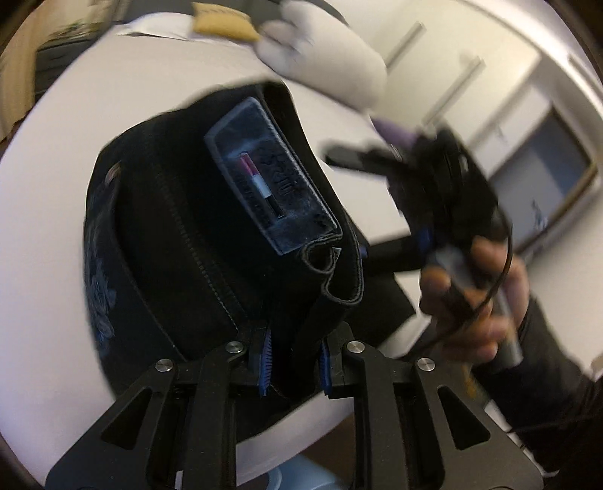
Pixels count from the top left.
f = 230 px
If I'm looking through this camera, how far away is pixel x=466, y=122? I need it in cm. No need to be exact.
Answer:
194
Guess how far pixel x=412, y=297 is from the lens. I need it in cm. No need to be exact.
Answer:
37
What's the distance to pixel x=392, y=347 from the camera position? I need it in cm. No need to be exact.
Answer:
28
